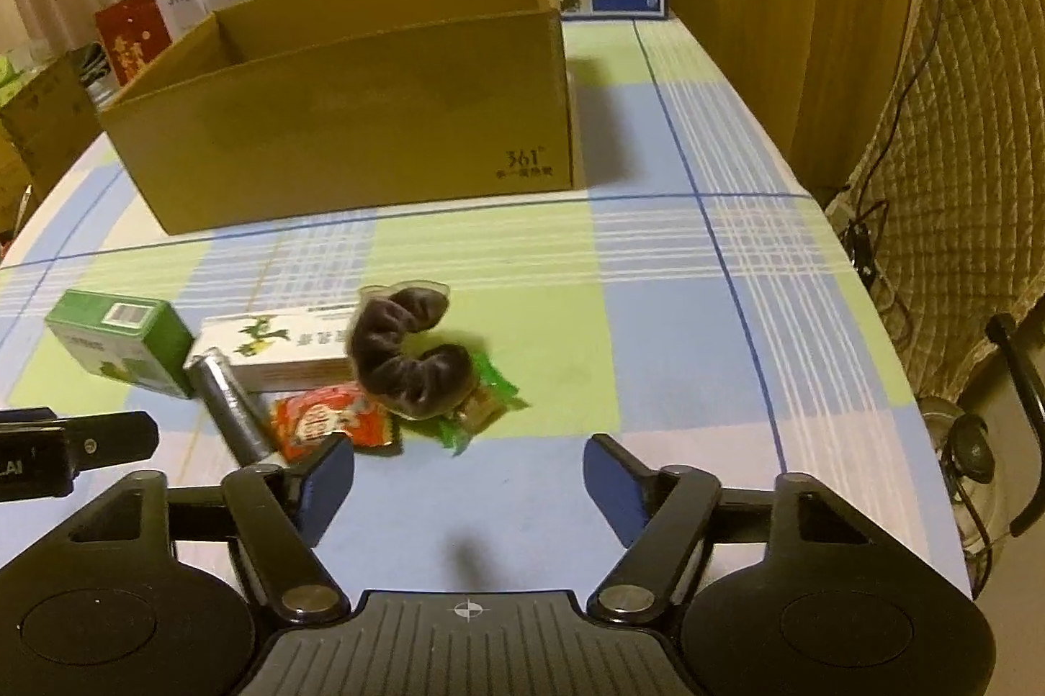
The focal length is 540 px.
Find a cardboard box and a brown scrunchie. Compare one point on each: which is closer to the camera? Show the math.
Cardboard box: at (415, 80), depth: about 30.0 cm
Brown scrunchie: at (423, 386), depth: about 23.3 cm
Comparison: 23.3 < 30.0
Closer to the camera: brown scrunchie
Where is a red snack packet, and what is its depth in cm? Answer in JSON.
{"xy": [307, 419], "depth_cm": 25.2}
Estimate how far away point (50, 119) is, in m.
1.017
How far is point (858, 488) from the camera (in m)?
0.191
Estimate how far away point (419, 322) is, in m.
0.244
